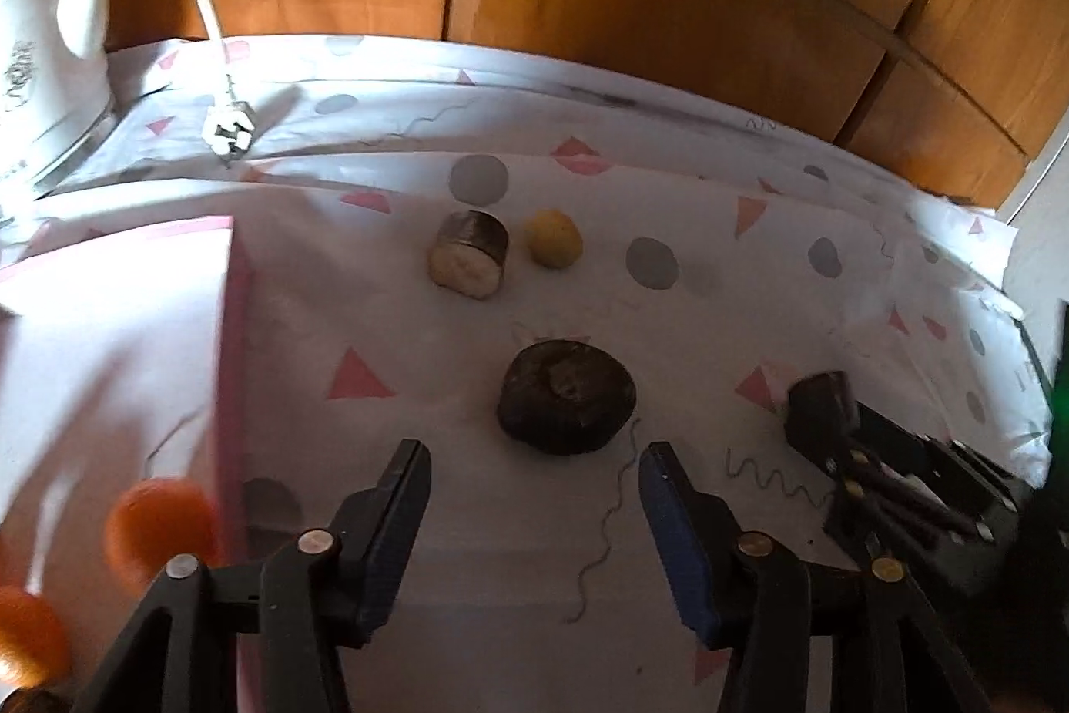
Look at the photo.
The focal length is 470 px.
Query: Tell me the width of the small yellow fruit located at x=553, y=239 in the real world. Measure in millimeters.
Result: 27 mm
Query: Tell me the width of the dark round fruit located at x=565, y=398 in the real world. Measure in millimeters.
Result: 46 mm
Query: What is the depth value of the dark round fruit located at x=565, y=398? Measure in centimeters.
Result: 15.9 cm
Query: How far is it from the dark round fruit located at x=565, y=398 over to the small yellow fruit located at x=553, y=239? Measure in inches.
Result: 3.5 in
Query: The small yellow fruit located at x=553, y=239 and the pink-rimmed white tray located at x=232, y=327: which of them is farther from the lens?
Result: The small yellow fruit
